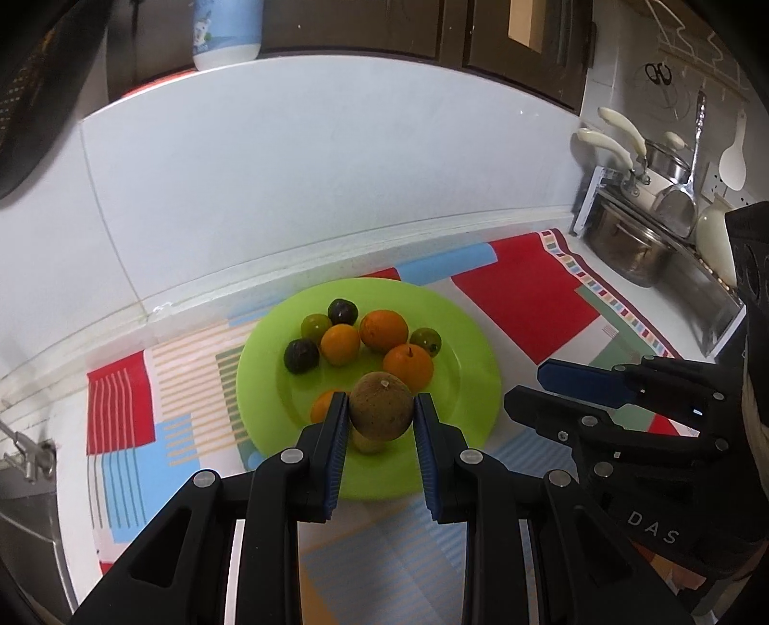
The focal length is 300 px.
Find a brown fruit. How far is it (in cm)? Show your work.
Position in the image: (380, 400)
Opposite edges: (381, 371), (381, 441)
Apparent span = 441 - 371 = 70 px
True span ~ 2.7 cm
Depth = focal length * true span / apparent span = 300 * 2.7 / 70 = 11.6 cm
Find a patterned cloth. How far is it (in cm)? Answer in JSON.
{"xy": [164, 417], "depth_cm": 20.1}
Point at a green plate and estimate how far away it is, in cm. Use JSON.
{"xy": [276, 400], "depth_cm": 21.5}
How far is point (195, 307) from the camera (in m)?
0.243
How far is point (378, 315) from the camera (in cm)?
24.4
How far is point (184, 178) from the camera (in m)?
0.175
